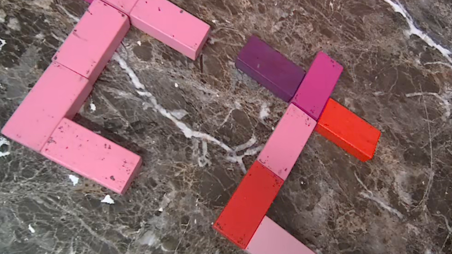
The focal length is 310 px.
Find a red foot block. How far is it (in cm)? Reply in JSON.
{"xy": [239, 220], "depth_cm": 24.4}
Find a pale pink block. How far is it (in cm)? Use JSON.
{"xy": [82, 150], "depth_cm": 22.4}
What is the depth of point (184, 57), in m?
0.277
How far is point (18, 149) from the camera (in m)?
0.227
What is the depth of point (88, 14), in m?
0.249
